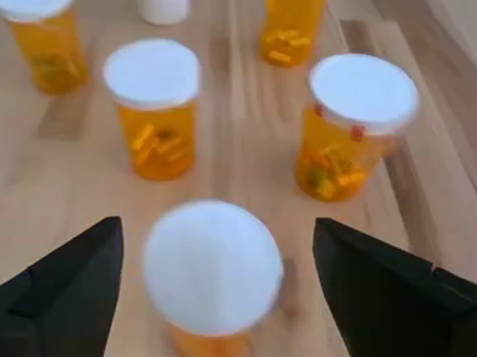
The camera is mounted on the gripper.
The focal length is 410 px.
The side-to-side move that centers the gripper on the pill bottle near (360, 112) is 0.06 metres to the right.
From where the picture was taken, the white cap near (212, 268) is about 0.13 metres away.
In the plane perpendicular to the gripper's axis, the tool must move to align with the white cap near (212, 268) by 0.00 metres to the left and 0.02 metres down.
